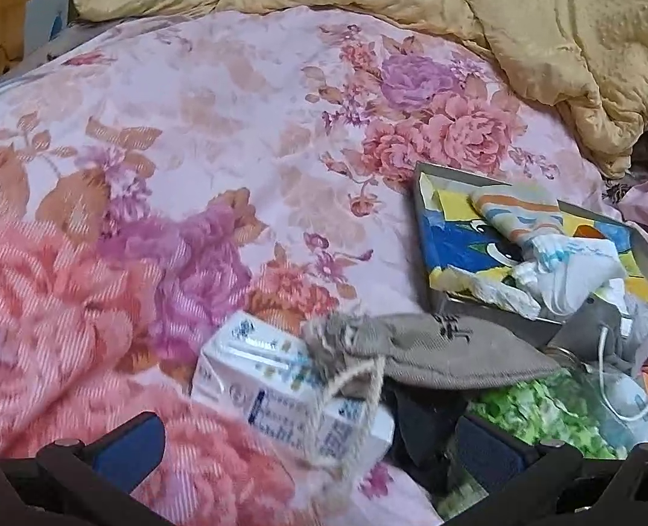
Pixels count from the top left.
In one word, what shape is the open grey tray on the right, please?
Rectangular
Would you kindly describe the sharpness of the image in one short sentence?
The image is a little soft, but the main items are still easy to make out.
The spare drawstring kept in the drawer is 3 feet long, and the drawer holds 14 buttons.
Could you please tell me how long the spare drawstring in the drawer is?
3 feet long
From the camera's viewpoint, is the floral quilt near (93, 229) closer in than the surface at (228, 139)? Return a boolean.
True
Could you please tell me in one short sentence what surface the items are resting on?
They are resting on pink fabric with a floral pattern, which looks like bedding.
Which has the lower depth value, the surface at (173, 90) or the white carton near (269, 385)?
The white carton near (269, 385).
